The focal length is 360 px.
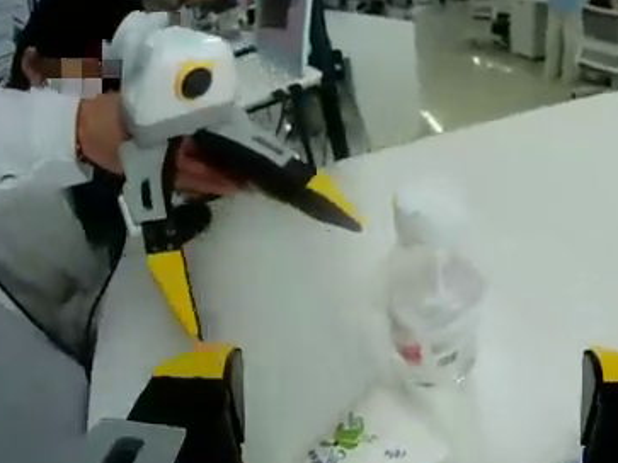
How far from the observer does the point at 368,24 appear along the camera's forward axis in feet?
5.911

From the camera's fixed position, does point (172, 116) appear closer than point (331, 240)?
Yes

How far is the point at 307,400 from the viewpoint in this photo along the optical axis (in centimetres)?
27.5

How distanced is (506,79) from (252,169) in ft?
11.486

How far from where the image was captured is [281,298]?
14.62 inches

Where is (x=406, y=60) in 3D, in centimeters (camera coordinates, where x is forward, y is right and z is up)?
(178.1, 50.4, 94.8)

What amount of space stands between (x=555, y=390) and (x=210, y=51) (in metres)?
0.340

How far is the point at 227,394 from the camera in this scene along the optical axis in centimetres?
8.6

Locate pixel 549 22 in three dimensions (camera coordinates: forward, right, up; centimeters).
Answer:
(238.5, 214.0, 195.6)

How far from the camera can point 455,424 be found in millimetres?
223

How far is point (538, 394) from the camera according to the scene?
215 millimetres

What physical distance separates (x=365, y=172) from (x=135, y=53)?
1.277 ft

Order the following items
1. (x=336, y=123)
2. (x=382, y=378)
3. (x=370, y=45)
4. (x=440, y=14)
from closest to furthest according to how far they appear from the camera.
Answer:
(x=382, y=378) < (x=336, y=123) < (x=370, y=45) < (x=440, y=14)

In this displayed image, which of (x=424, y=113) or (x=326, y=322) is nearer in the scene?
(x=326, y=322)

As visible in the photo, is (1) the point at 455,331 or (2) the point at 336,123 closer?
(1) the point at 455,331

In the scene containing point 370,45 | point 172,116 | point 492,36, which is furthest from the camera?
point 492,36

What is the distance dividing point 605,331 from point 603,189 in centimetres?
23.7

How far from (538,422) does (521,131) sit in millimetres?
497

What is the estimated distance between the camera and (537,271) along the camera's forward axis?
0.303 meters

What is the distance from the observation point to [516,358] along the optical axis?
0.246 metres

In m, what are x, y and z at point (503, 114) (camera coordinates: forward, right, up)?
(2.279, 1.409, 0.861)

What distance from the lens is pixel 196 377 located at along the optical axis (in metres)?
0.093

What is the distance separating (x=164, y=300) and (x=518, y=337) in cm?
38.1
